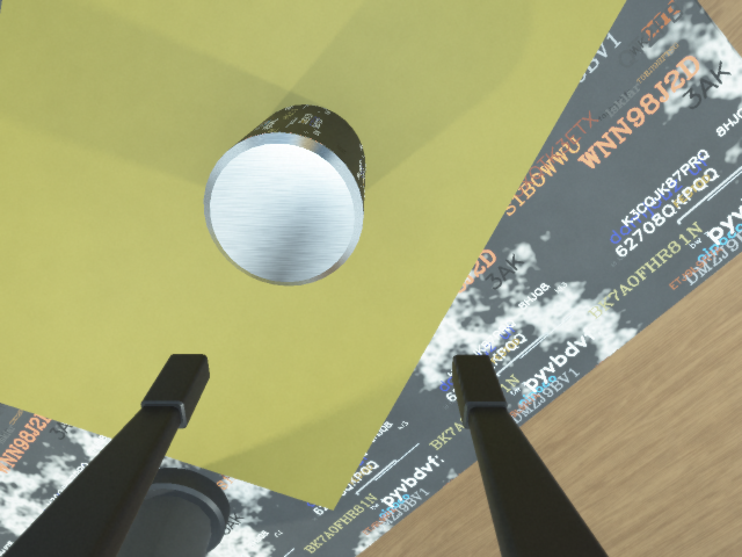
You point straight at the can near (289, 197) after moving 2.6 centimeters left and 1.1 centimeters up.
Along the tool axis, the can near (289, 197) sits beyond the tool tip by 11.9 centimeters.
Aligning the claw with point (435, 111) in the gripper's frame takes 5.0 centimeters right and 3.4 centimeters up.
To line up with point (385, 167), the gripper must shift right.
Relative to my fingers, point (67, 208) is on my left.
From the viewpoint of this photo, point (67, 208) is 35.7 centimeters away.
